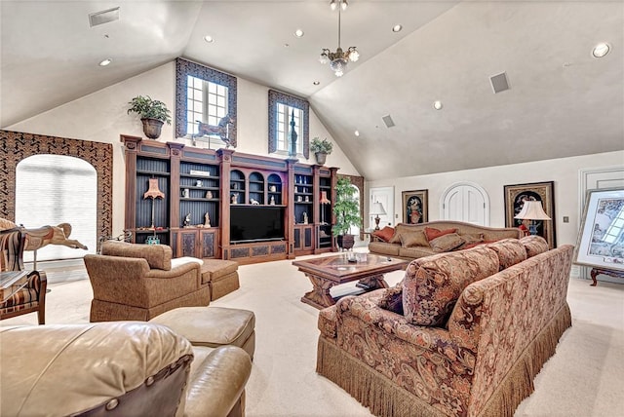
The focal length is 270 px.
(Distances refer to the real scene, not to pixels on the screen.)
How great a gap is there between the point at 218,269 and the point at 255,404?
212cm

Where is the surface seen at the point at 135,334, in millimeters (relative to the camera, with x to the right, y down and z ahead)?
(-362, 258, 549)

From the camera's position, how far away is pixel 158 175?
5.42m

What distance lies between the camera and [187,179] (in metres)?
5.83

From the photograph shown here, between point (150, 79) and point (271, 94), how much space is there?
274 centimetres

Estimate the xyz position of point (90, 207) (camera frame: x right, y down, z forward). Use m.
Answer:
(-3.95, -0.03, 4.78)

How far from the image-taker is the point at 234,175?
638 centimetres

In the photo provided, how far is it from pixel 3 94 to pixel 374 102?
625cm

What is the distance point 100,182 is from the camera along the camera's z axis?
4805mm

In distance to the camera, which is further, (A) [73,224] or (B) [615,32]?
(A) [73,224]

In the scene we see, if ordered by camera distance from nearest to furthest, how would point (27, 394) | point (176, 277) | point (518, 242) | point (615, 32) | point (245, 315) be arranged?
1. point (27, 394)
2. point (245, 315)
3. point (518, 242)
4. point (176, 277)
5. point (615, 32)

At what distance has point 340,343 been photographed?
1.85 m

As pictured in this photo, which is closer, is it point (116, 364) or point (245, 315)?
point (116, 364)

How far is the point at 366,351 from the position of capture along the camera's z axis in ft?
5.49

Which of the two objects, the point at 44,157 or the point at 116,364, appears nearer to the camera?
the point at 116,364

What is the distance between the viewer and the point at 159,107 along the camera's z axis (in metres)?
5.16

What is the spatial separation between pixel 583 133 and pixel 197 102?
25.0 feet

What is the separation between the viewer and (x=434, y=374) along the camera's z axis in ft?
4.42

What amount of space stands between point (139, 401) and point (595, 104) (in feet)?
21.5

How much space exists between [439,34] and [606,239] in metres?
4.38

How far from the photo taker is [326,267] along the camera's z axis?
330 cm

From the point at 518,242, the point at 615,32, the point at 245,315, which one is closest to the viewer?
the point at 245,315

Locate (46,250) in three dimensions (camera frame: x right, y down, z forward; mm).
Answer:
(-4486, 716, 4535)
